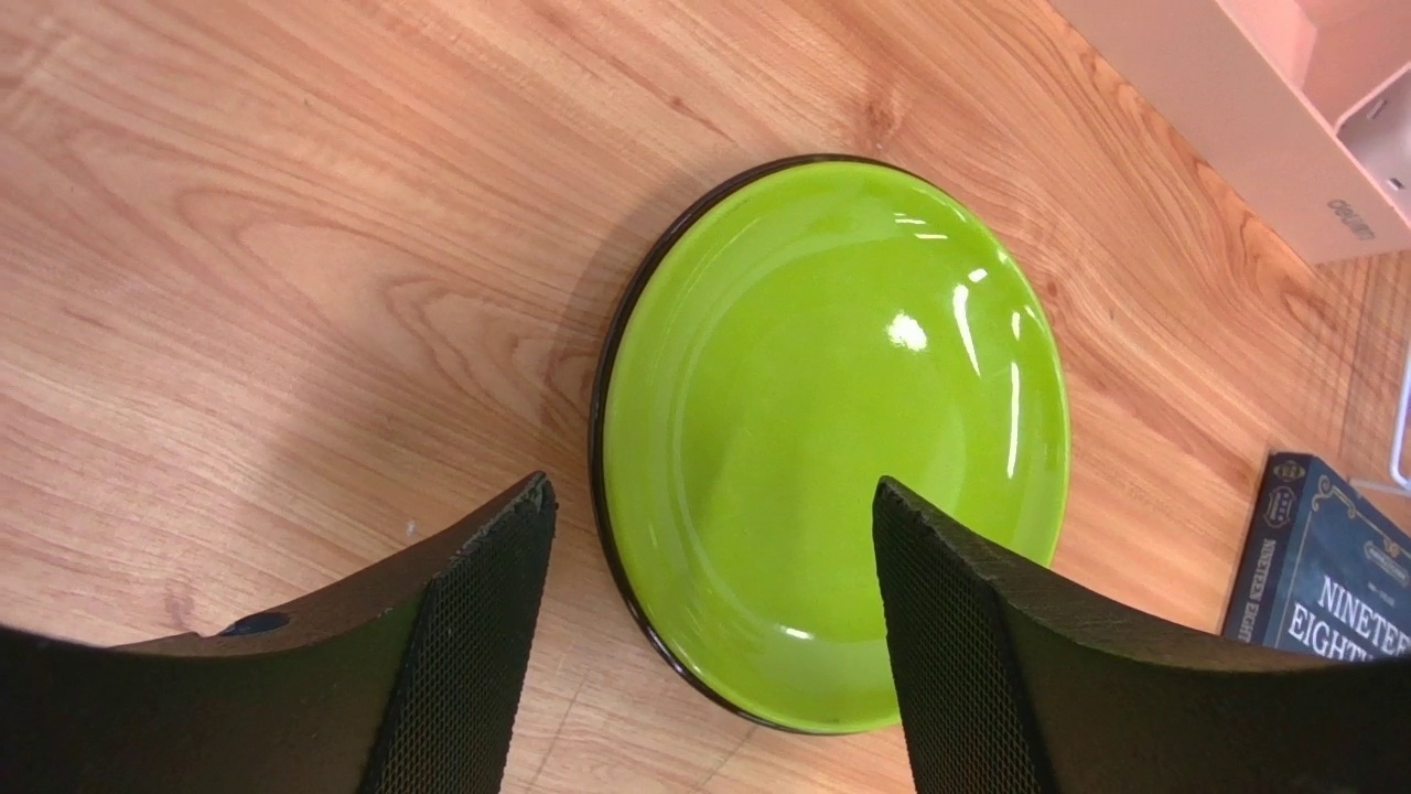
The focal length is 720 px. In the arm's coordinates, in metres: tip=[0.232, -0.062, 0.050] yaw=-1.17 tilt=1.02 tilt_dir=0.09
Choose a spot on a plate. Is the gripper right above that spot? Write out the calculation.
Plate: at (830, 354)
Where the gripper would land: (659, 488)
Error right in the picture ≈ 0.055 m
Error up in the picture ≈ 0.038 m
Picture right, in the arm's axes = (cos(yaw), sin(yaw)) = (cos(-1.17), sin(-1.17)) = (0.390, -0.921)
Picture up, in the arm's axes = (-sin(yaw), cos(yaw)) = (0.921, 0.390)
Move = error right × picture right + error up × picture up = 0.055 × (0.390, -0.921) + 0.038 × (0.921, 0.390) = (0.056, -0.036) m
New position = tip + move = (0.232, -0.062) + (0.056, -0.036) = (0.288, -0.098) m
Distance to move = √(0.056² + (-0.036)²) = 0.067 m
Lined up (within 0.02 m)? 0.067 ≥ 0.02, so no
